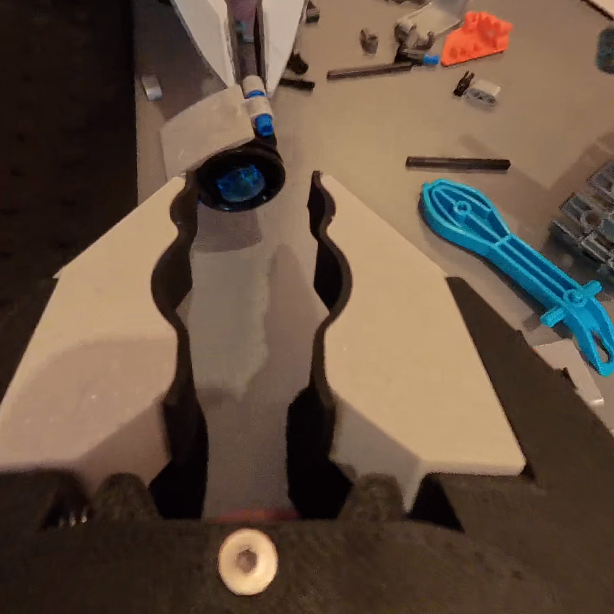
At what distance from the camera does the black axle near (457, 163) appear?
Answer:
23.1 cm.
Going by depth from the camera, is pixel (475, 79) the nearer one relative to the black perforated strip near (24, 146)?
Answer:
No.
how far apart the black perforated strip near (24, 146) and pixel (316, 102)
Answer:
14.9 cm.
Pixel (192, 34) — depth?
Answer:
14.8 cm.
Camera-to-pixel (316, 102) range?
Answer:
25.1 cm.
